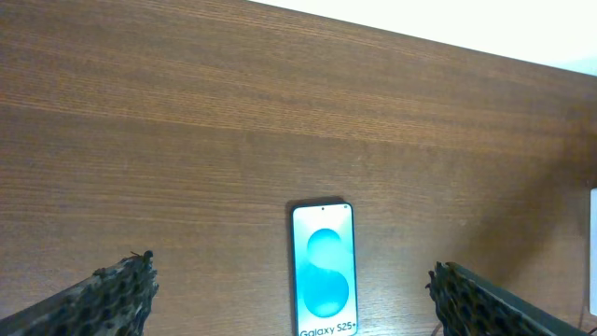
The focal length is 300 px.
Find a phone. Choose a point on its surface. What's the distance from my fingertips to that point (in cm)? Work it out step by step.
Where the fingertips would meet: at (296, 276), depth ≈ 9.5 cm
Phone: at (322, 222), depth ≈ 34.9 cm
Ahead = object depth − fingertip depth = 34.9 − 9.5 = 25.4 cm
Right of the fingertips ≈ 2.8 cm
Down from the fingertips ≈ 2.8 cm
Distance = √(ahead² + right² + down²) = √(25.4² + 2.8² + 2.8²) = 25.7 cm
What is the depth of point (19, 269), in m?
0.27
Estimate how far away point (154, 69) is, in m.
0.31
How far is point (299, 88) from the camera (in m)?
0.36
